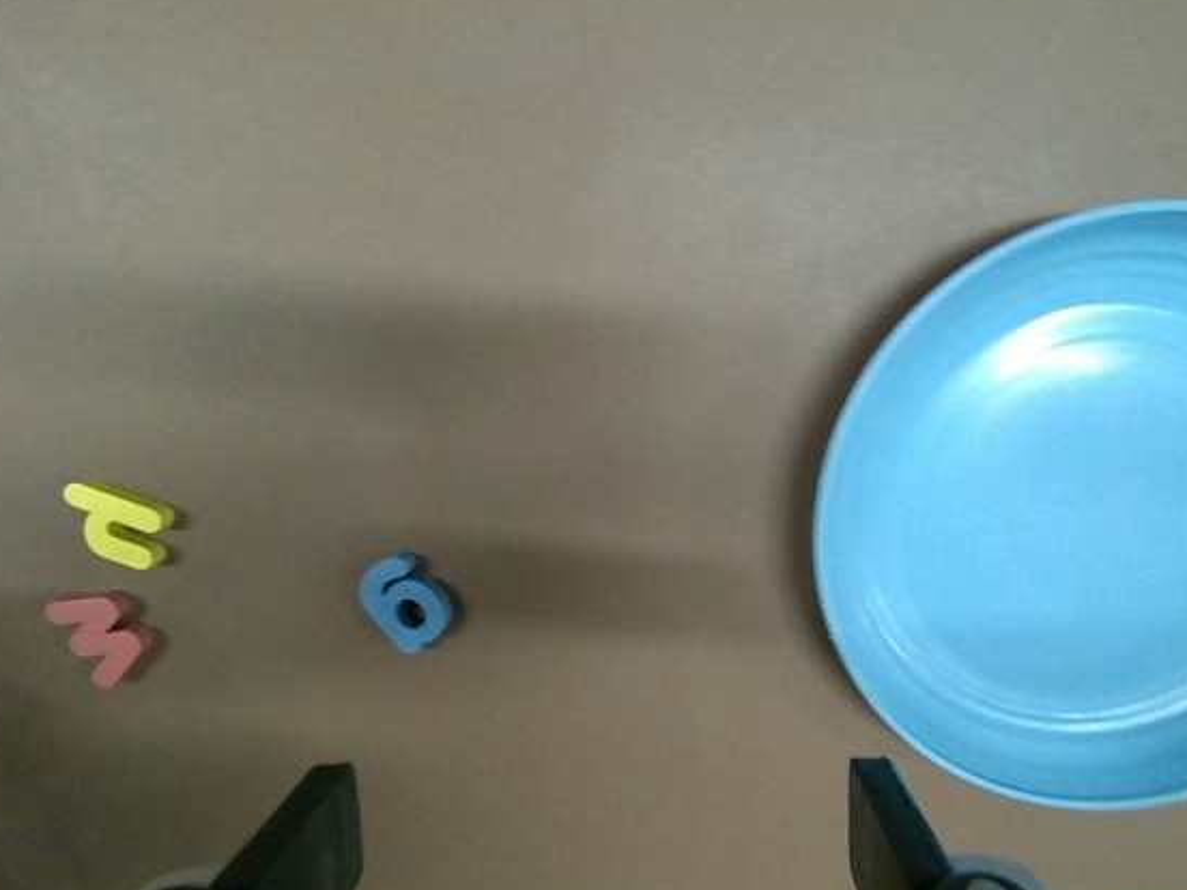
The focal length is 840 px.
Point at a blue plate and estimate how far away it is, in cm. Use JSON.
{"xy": [1087, 510], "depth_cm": 27.7}
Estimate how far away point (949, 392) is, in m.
0.268
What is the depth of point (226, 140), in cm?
26.0
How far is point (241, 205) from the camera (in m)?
0.265
